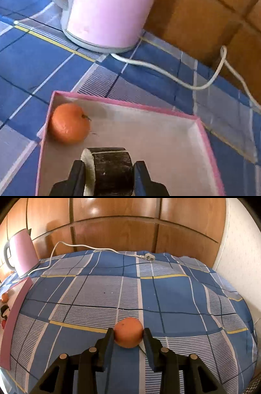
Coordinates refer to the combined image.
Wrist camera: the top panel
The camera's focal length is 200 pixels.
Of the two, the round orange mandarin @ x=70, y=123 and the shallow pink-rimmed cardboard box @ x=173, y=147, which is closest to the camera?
The round orange mandarin
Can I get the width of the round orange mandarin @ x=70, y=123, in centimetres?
Approx. 3.8 centimetres
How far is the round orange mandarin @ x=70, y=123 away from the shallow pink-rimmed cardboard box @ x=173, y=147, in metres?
Approx. 0.137 metres
